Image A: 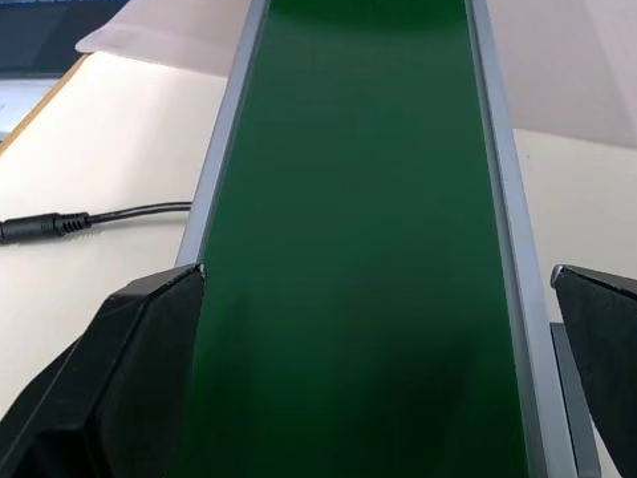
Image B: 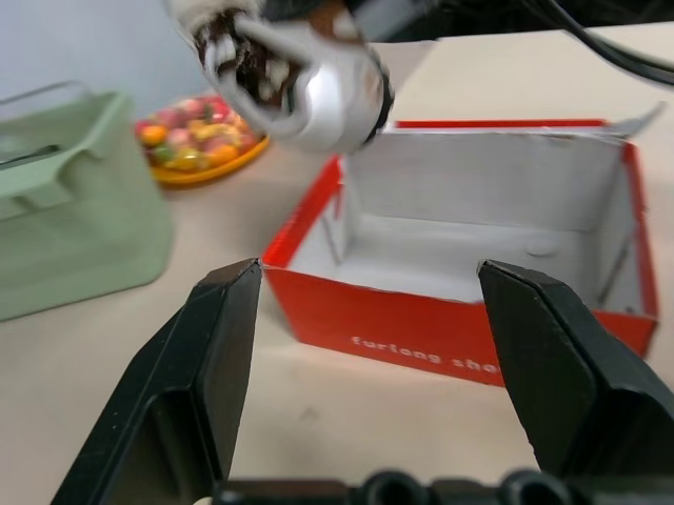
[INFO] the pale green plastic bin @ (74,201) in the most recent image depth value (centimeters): 31
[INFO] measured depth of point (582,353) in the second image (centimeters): 6
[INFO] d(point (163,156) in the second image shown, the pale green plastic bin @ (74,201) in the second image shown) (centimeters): 23
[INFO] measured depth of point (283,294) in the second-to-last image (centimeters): 13
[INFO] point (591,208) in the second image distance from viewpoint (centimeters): 28
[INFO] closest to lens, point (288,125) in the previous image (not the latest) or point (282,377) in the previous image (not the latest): point (282,377) in the previous image (not the latest)
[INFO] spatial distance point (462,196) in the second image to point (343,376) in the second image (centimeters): 17
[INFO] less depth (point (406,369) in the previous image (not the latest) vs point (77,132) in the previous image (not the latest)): point (406,369) in the previous image (not the latest)
